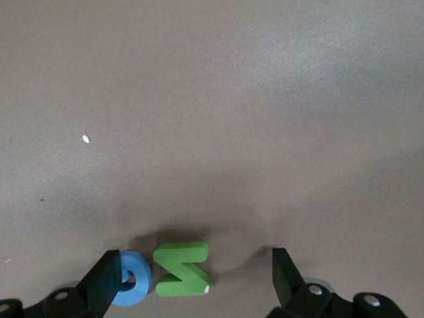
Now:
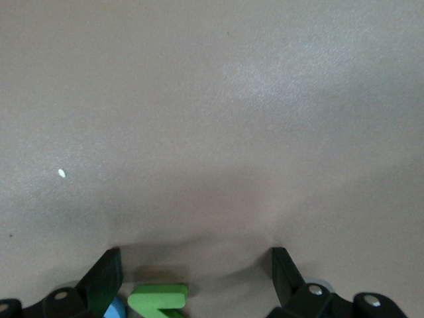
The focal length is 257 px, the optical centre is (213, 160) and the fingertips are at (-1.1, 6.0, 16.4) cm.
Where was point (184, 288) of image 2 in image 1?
[205, 244]
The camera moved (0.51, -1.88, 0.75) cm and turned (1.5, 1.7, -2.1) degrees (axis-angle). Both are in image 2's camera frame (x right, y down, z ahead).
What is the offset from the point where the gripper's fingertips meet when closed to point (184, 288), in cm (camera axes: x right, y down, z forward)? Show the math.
In image 1: (205, 244)
Lens distortion: small
Corrected for the turn = (205, 244) rotated by (-1.5, -1.7, 2.1) degrees = (194, 251)
Parallax in y = 251 − 288 = -37 px
Pixels from centre = 251 − 160 = 91 px
Depth = (focal length × move down − pixels from centre × move ahead) ÷ parallax = (257 × (-1.88) − 91 × 0.75) ÷ (-37) = (-483.16 − 68.25) ÷ (-37) = -551.41 ÷ (-37) = 14.9 cm
Right of the camera = (x − centre x) × depth ÷ focal length = (184 − 213) × 14.9 ÷ 257 = -1.7 cm
Down from the camera = (y − centre y) × depth ÷ focal length = (288 − 160) × 14.9 ÷ 257 = 7.4 cm
From the fingertips = (right, down, depth) − fingertips = (-1.7, 7.4, 14.9) − (-1.1, 6.0, 16.4) = (-0.6, 1.4, -1.5) cm
Between the fingers? maybe
